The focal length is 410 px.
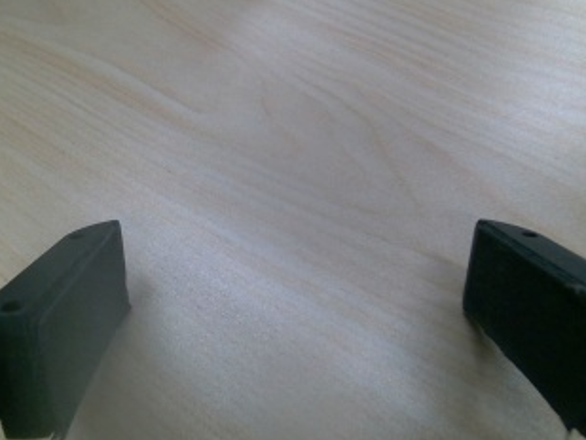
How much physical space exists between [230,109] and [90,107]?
0.146 feet

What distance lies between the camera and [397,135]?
127 millimetres

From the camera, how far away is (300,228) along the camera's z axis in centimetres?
11.1

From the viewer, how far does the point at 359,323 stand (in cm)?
10.0

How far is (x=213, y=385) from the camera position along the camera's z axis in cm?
9.2

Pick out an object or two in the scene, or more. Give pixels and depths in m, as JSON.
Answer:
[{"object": "bench", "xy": [285, 112], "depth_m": 0.129}]

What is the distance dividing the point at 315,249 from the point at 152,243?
0.140ft

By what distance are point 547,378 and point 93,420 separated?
3.48 inches

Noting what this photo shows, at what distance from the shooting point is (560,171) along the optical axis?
0.410 ft

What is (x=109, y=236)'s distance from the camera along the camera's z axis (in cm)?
7.7

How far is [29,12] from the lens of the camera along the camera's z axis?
0.476 ft

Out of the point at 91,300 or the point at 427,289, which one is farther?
the point at 427,289

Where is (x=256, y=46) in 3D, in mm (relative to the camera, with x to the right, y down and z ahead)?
(-13, -60, 142)

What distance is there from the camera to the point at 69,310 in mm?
62

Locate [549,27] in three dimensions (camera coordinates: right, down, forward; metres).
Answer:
(0.091, -0.069, 0.154)

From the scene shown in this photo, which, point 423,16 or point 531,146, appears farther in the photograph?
point 423,16

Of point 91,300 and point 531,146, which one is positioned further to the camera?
point 531,146

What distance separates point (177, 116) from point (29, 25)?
7.3 cm
